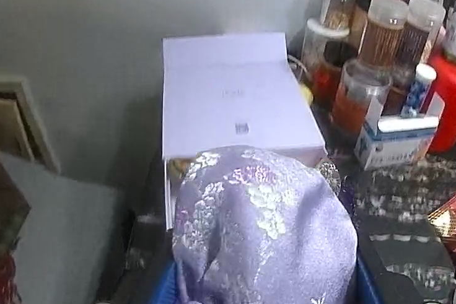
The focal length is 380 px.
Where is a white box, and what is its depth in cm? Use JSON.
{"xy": [228, 88], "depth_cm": 60.4}
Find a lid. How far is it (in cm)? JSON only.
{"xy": [315, 24], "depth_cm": 68.0}
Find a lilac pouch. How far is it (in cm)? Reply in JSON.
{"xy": [263, 236], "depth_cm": 9.2}
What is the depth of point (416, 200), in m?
0.545
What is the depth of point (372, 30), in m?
0.525
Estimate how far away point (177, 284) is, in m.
0.093
